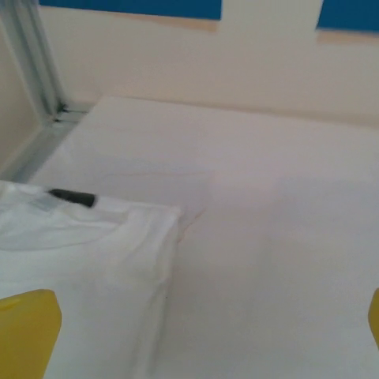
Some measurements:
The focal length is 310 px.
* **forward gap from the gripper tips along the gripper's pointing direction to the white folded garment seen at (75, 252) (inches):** 5
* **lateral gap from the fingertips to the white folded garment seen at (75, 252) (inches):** 4 left
